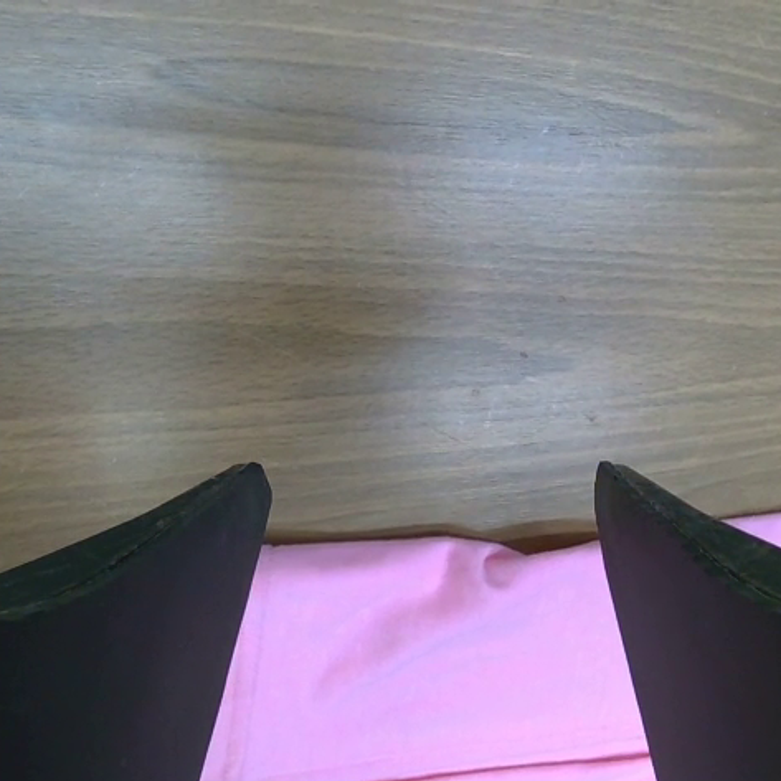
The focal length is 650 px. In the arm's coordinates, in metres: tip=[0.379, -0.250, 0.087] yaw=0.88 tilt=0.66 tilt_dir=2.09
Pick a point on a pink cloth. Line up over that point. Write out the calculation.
Pink cloth: at (402, 664)
Spot straight below the gripper: (382, 401)
Gap right in the picture ~ 0.005 m
Gap up in the picture ~ -0.105 m
Picture right, in the arm's axes = (cos(yaw), sin(yaw)) = (cos(0.88), sin(0.88)) = (0.637, 0.771)
Picture up, in the arm's axes = (-sin(yaw), cos(yaw)) = (-0.771, 0.637)
Move = gap right * picture right + gap up * picture up = 0.005 * (0.637, 0.771) + (-0.105) * (-0.771, 0.637) = (0.084, -0.063) m
Goal = tip + move = (0.379, -0.250) + (0.084, -0.063) = (0.463, -0.313) m
Length of the move = sqrt(0.084**2 + (-0.063)**2) = 0.105 m
Already lined up (within 0.02 m)? 0.105 >= 0.02, so no
